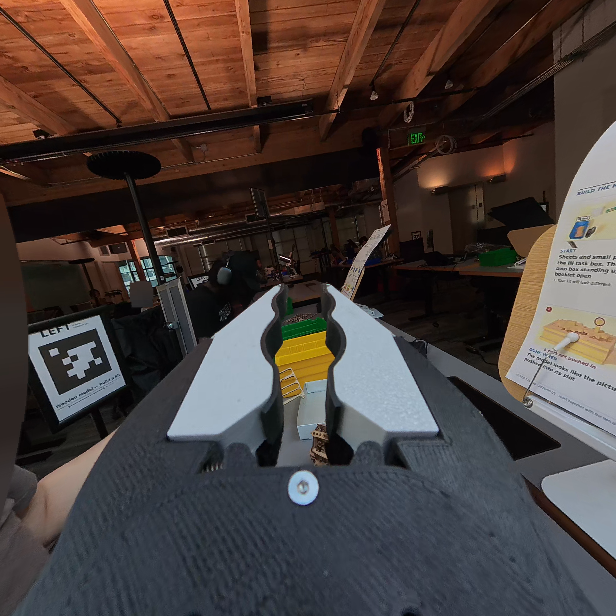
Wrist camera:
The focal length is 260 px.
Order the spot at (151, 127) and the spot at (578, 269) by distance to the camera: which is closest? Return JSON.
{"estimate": "spot at (578, 269)"}
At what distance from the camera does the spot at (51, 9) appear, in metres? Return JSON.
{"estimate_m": 2.11}
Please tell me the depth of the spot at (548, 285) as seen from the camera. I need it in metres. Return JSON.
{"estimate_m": 0.32}
